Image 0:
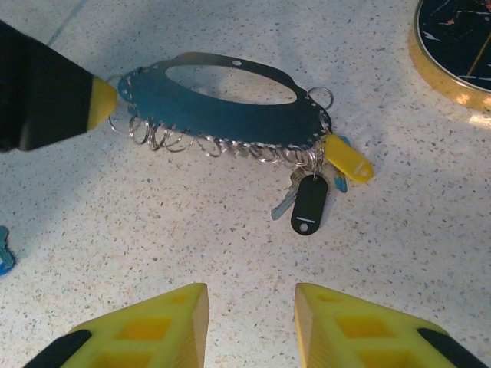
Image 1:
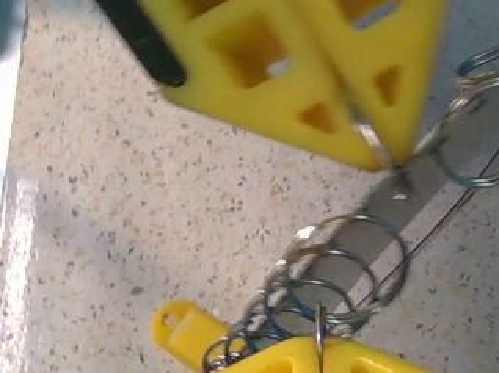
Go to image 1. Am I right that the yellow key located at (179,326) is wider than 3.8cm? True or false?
false
